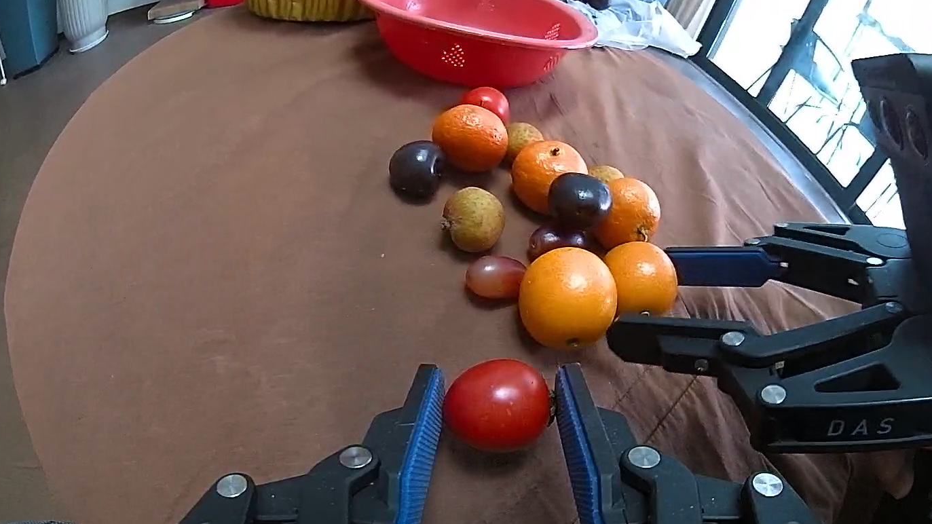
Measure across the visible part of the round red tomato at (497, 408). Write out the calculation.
True size ≈ 2.7 cm
Opposite edges: (497, 358), (497, 453)
Apparent size = 453 − 358 = 95 px
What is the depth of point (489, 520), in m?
0.117
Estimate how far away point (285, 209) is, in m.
0.175
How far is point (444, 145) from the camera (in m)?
0.201
